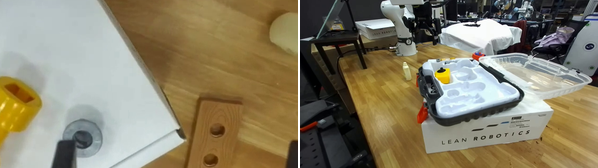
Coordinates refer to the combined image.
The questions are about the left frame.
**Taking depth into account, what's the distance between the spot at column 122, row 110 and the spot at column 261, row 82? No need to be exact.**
7 in.

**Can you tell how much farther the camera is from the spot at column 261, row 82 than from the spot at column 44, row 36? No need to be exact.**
5 in.

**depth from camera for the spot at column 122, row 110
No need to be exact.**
9 in.

